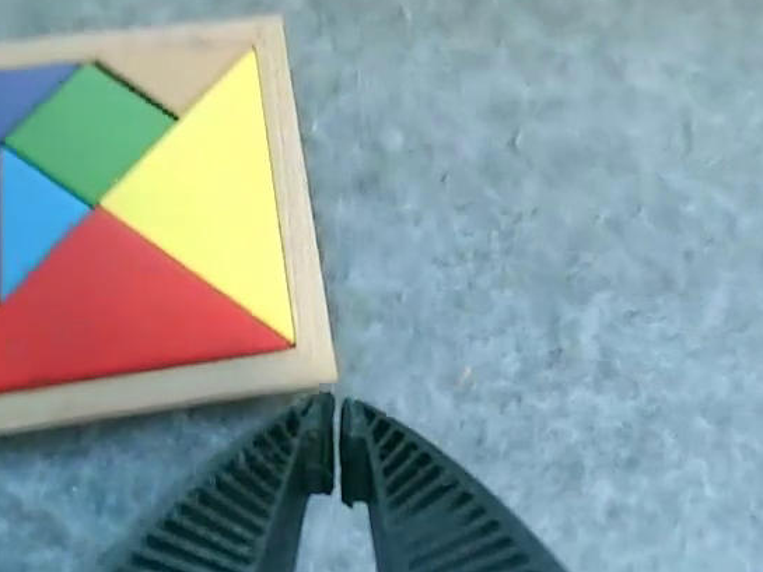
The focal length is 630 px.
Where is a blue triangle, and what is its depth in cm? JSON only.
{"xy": [38, 210], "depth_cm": 17.5}
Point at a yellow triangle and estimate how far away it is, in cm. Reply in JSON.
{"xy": [198, 196], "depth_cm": 18.0}
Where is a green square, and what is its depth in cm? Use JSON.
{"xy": [94, 129], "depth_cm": 18.4}
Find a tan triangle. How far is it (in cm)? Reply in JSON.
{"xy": [172, 73], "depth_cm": 19.3}
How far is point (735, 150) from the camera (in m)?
0.21
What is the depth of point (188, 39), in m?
0.20
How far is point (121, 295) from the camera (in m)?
0.17
